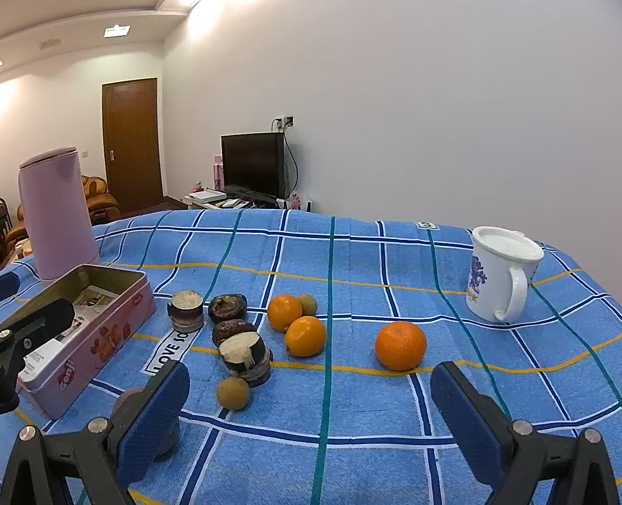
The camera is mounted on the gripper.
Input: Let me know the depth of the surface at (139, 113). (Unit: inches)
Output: 136.0 in
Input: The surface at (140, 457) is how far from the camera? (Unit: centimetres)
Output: 5.7 cm
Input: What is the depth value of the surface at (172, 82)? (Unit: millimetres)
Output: 3180 mm
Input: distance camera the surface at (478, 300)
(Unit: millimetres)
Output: 313 mm
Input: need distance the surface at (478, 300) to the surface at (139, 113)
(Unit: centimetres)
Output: 469.5 cm
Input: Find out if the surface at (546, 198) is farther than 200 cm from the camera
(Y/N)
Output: N
